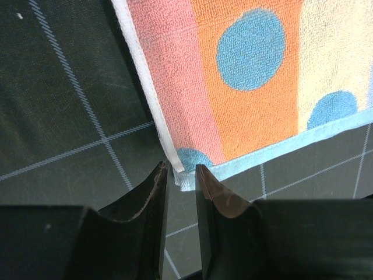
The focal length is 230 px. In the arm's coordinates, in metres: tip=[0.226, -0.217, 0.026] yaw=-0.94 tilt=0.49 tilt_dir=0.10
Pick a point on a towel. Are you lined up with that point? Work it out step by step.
Towel: at (245, 87)
Going straight down, the gripper lands at: (180, 166)
Error right in the picture ≈ 0.042 m
Error up in the picture ≈ 0.050 m
Picture right, in the arm's axes = (cos(yaw), sin(yaw)) = (cos(-0.94), sin(-0.94)) = (0.590, -0.808)
Picture up, in the arm's axes = (-sin(yaw), cos(yaw)) = (0.808, 0.590)
Move = error right · picture right + error up · picture up = 0.042 · (0.590, -0.808) + 0.050 · (0.808, 0.590) = (0.065, -0.004) m
Goal = tip + move = (0.226, -0.217) + (0.065, -0.004) = (0.291, -0.221) m
Length of the move = √(0.065² + (-0.004)²) = 0.065 m
Lined up (within 0.02 m)? 0.065 ≥ 0.02, so no
